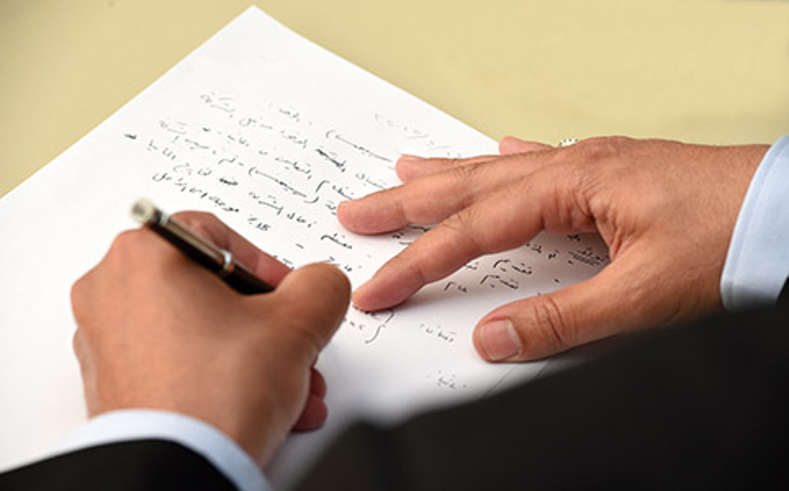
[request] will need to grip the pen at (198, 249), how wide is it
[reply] 11 mm.
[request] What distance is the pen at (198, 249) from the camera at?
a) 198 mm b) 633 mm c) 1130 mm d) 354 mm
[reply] b) 633 mm
